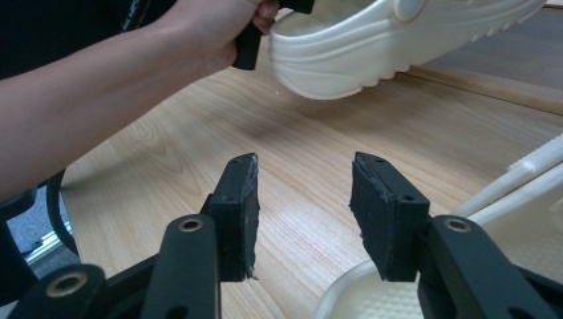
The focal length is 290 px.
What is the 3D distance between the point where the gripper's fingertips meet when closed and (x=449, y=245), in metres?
0.060

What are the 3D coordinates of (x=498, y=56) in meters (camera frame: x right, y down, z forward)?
(0.229, -0.108, 0.302)

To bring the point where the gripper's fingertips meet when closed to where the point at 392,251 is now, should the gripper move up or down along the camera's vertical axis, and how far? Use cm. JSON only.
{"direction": "down", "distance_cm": 1.8}

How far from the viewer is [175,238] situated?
65 millimetres

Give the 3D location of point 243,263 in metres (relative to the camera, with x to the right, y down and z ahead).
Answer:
(-0.010, 0.028, 0.078)

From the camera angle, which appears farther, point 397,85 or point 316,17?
point 397,85

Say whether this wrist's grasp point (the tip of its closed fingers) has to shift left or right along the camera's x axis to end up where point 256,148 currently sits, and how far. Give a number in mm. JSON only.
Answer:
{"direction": "left", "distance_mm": 32}

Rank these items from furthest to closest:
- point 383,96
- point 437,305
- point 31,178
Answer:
point 383,96
point 31,178
point 437,305

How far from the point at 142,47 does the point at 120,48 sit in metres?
0.017

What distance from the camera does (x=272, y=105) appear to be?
1.061 ft

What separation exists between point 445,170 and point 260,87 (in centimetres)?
22.8

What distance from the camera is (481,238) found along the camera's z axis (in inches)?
2.45

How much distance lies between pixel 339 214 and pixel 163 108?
27.3 centimetres

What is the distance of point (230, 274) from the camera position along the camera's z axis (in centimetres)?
7.8

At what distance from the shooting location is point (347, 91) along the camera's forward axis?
22.9cm

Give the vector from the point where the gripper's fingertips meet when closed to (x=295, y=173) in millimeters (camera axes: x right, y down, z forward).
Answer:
(3, 5, 131)

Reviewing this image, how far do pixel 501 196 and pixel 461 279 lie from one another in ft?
0.275

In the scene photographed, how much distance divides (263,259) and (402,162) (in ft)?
0.432

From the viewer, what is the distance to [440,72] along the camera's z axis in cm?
29.3

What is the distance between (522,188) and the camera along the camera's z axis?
0.366ft

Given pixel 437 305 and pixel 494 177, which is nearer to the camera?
pixel 437 305

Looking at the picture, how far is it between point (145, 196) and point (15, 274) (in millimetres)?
279

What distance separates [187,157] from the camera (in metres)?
0.287

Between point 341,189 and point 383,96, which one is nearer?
point 341,189

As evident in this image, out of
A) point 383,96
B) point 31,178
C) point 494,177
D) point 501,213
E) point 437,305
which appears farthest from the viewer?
point 383,96

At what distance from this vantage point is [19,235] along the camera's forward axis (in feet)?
3.747

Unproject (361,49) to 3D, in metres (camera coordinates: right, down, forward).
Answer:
(0.059, -0.079, 0.208)
